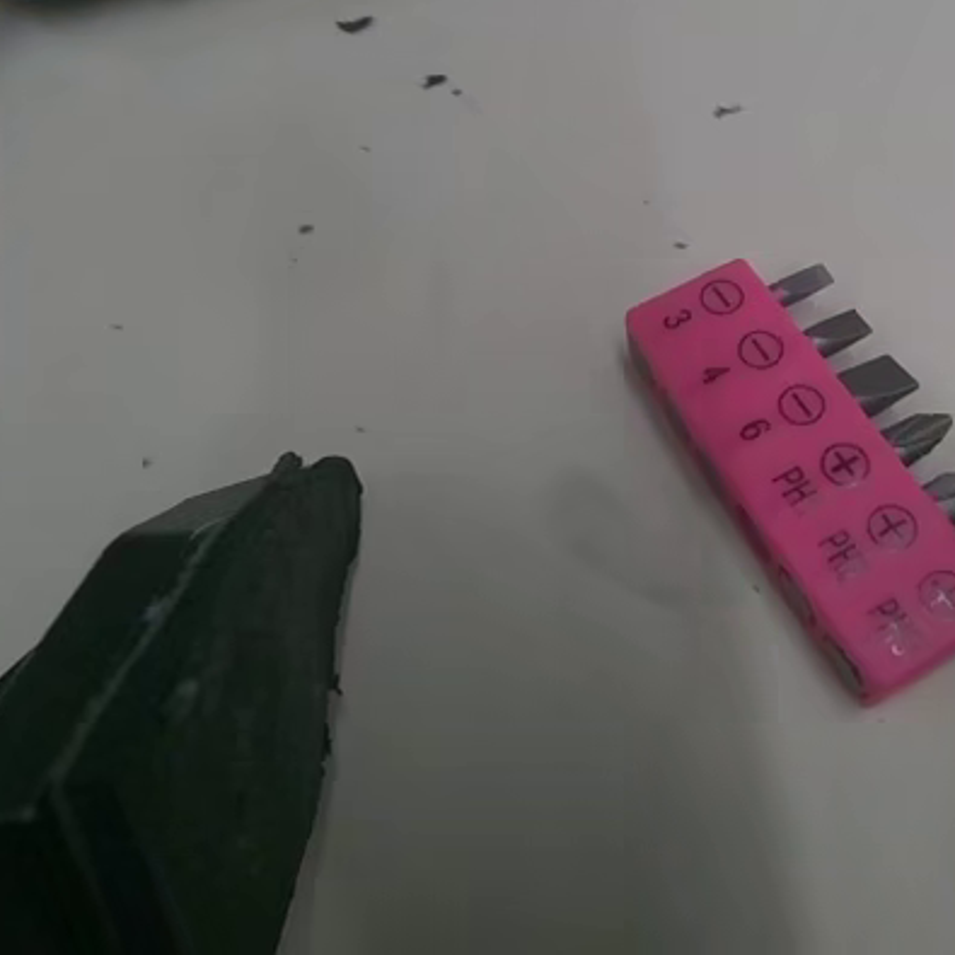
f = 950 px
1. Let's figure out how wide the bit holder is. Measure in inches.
0.7
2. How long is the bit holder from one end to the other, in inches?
1.8
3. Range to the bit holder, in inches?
3.6
